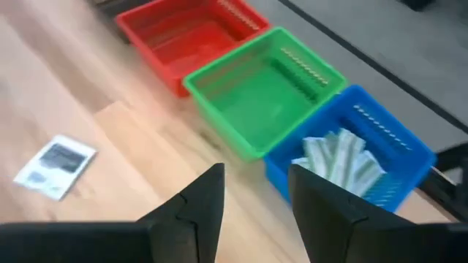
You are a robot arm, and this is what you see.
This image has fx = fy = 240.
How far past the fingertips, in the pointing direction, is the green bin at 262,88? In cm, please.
22.4 cm
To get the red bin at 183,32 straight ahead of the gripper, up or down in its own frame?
Up
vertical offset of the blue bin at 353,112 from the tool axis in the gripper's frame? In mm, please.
23 mm down
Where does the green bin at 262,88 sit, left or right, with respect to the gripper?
Right
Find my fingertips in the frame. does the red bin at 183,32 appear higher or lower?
Higher
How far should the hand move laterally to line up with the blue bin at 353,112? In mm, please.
133 mm right
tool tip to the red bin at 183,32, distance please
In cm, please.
29.4 cm
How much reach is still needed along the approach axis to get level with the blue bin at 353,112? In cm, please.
18.2 cm
